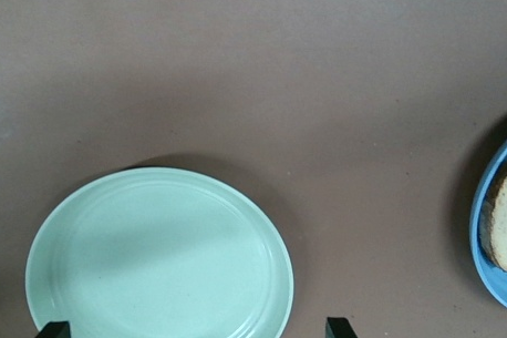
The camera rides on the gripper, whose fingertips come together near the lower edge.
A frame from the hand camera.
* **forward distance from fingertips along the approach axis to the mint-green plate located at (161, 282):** 0.174m
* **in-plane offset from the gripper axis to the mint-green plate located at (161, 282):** Left: 0.044m, then down: 0.045m
